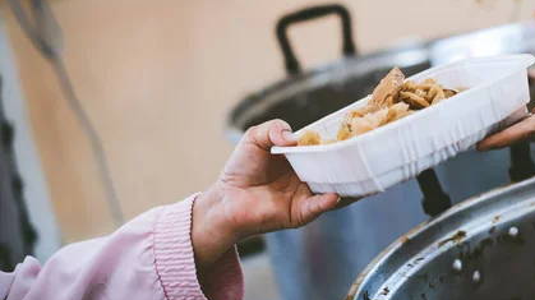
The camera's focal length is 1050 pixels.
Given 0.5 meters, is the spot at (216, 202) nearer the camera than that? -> Nope.
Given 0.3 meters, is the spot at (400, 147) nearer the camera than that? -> Nope.
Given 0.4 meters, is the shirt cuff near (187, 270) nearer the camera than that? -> Nope.
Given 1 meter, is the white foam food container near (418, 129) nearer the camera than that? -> Yep.
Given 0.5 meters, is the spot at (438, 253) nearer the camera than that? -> Nope.
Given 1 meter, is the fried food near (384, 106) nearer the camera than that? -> Yep.
